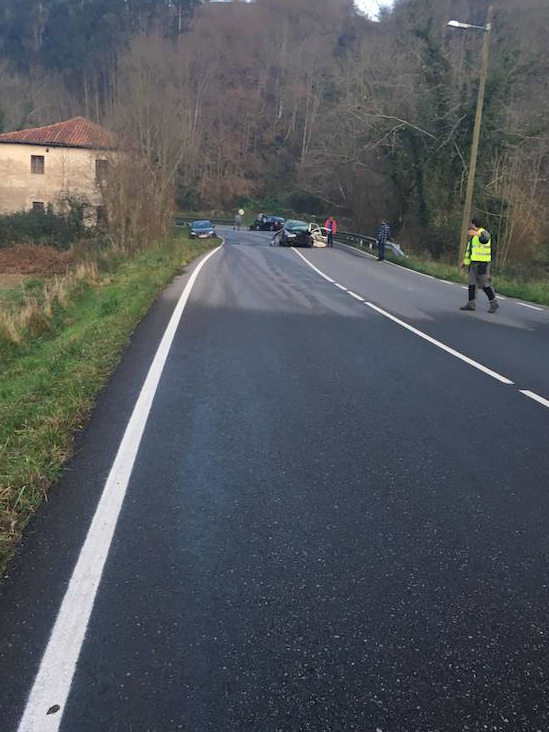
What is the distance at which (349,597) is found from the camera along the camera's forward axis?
3520mm

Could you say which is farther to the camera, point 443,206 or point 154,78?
point 154,78

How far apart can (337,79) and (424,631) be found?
41745 mm

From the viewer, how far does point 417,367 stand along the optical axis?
8.99 meters

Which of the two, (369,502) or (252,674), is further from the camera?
(369,502)

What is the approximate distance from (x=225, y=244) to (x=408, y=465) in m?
40.2

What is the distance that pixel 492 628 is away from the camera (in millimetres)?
3320

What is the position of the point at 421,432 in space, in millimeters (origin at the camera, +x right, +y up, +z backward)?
(1299, -588, -6277)

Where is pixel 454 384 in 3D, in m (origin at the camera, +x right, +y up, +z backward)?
(2.06, -0.21, -8.15)

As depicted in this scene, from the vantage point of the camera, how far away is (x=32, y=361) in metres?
9.71

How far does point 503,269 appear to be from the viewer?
2676cm

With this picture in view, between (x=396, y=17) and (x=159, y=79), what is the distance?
3057 centimetres

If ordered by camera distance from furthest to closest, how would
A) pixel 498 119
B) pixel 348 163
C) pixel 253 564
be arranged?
1. pixel 348 163
2. pixel 498 119
3. pixel 253 564

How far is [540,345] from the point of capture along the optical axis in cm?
1118

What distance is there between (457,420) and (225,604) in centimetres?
386

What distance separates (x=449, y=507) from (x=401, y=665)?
178 centimetres

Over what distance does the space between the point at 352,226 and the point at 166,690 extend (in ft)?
169

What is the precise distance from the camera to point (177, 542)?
405 cm

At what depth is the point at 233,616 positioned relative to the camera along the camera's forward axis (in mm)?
3321

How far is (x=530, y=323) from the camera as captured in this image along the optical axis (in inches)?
541

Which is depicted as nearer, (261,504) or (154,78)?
(261,504)

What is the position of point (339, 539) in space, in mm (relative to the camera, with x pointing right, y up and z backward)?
(379, -1013, -4131)

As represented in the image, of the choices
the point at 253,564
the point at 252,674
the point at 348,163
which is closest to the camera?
the point at 252,674
